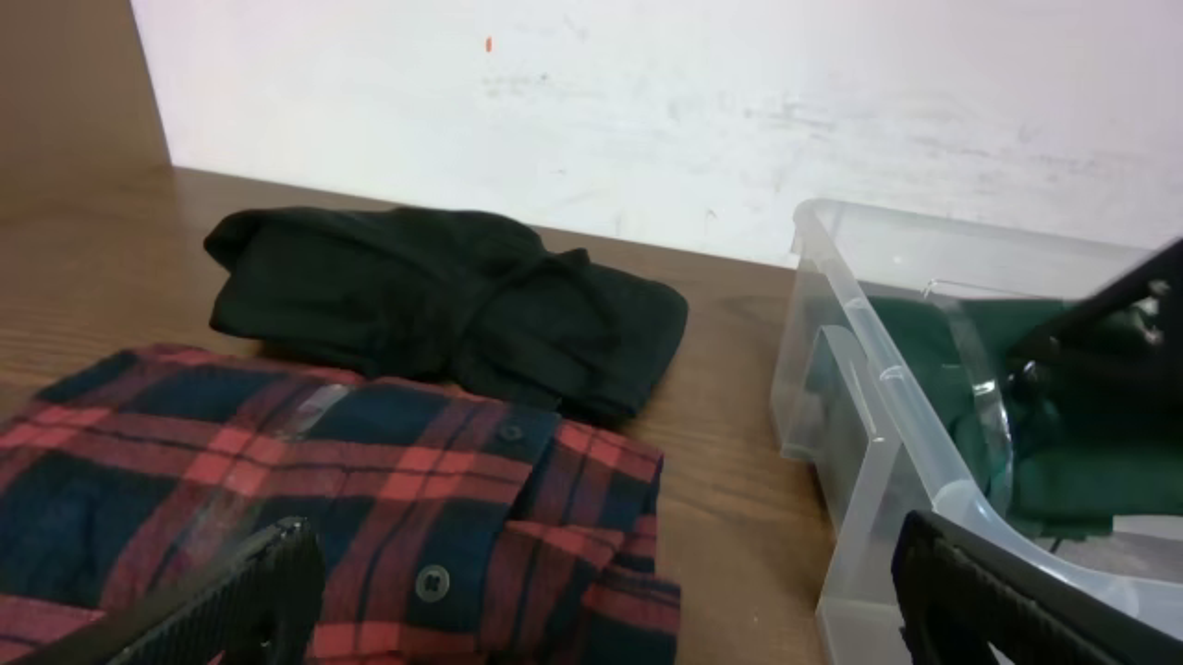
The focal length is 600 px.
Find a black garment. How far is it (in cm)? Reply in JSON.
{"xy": [444, 303], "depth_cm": 34.8}
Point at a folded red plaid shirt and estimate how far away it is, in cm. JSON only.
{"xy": [278, 483], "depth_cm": 22.1}
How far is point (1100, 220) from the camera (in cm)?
53.6
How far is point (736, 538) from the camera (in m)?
0.309
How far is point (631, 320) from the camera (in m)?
0.394
